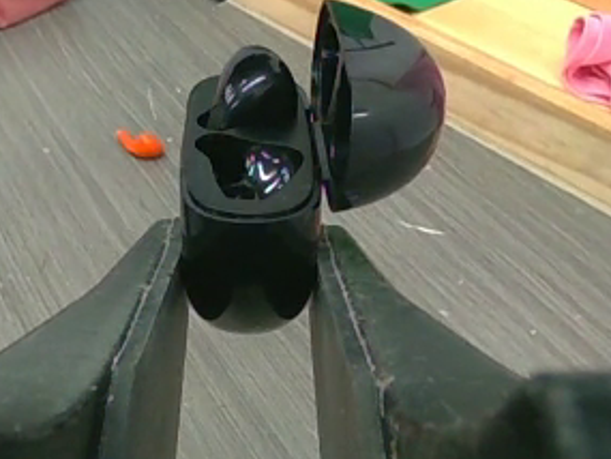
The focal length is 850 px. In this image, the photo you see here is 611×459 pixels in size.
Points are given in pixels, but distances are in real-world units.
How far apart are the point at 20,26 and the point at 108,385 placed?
0.569m

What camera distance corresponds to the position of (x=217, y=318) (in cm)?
12.5

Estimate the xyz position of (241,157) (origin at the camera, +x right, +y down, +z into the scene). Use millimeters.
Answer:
(-10, -11, 124)

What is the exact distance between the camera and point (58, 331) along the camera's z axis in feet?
0.312

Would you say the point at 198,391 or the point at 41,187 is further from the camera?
the point at 41,187

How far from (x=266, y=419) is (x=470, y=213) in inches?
7.08

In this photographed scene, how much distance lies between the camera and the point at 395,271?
43.6cm

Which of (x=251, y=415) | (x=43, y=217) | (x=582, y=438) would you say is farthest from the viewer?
(x=43, y=217)

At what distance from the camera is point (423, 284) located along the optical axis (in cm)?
42.9

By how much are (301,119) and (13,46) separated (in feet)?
1.632

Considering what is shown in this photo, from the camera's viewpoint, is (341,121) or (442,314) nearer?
(341,121)

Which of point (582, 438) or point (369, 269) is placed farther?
point (369, 269)

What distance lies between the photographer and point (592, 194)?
484 mm

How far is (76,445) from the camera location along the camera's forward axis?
62mm

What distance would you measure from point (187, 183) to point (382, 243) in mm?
338

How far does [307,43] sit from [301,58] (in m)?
0.018

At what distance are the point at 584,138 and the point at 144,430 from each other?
16.62 inches

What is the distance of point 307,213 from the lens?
4.51 inches

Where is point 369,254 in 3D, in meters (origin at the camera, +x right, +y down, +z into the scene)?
(0.033, 0.012, 0.442)

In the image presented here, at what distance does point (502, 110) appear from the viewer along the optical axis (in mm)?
503

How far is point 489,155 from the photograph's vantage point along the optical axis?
51.8cm

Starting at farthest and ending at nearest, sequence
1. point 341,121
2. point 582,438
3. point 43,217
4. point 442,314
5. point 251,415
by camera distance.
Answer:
point 43,217
point 442,314
point 251,415
point 341,121
point 582,438

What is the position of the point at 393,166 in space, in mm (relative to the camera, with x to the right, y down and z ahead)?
(12, -9, 115)
